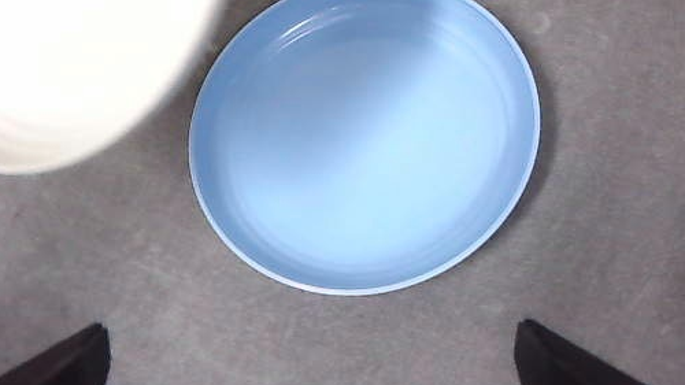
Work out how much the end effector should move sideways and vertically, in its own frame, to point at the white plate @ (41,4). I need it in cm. Left 13.3 cm / up 4.9 cm.
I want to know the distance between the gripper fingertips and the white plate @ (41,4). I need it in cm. 25.5 cm.
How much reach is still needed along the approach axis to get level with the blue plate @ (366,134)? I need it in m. 0.255 m.
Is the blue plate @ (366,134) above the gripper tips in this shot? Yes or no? Yes.
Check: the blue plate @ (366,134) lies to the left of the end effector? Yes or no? No.
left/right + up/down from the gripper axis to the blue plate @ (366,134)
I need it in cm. Right 3.2 cm / down 2.9 cm.
